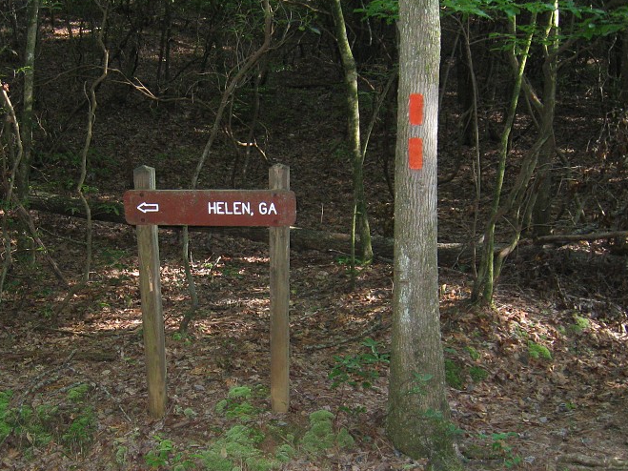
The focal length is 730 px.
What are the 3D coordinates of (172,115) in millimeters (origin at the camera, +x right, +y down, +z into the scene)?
(-3242, -2722, 16579)

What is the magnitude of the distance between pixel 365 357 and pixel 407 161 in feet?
8.09

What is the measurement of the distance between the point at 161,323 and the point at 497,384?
139 inches

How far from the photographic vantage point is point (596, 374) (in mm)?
7975

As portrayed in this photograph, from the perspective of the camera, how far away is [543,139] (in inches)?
331

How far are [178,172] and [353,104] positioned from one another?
5799 mm

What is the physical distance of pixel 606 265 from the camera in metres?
9.59

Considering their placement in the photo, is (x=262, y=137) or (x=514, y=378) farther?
(x=262, y=137)

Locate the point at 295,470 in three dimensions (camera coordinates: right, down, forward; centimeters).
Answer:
(-13, 175, 535)

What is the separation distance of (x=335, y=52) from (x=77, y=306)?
11.8 m

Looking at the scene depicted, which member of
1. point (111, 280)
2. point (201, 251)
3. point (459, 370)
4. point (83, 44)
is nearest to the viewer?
point (459, 370)

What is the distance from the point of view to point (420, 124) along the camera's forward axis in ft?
16.9

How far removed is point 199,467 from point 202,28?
13.6 metres

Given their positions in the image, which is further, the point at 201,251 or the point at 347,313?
the point at 201,251

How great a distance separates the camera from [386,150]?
11853mm

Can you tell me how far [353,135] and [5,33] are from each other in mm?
8486

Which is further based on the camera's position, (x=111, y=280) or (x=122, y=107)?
(x=122, y=107)

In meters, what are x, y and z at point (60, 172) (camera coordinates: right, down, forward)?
(-4.64, -1.16, 13.12)

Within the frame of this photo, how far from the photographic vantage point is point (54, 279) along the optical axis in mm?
9206

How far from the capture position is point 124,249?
11.0 metres

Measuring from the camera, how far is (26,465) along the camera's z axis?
18.2ft

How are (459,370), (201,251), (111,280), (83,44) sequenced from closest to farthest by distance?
(459,370) → (111,280) → (201,251) → (83,44)

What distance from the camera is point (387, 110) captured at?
12201 mm
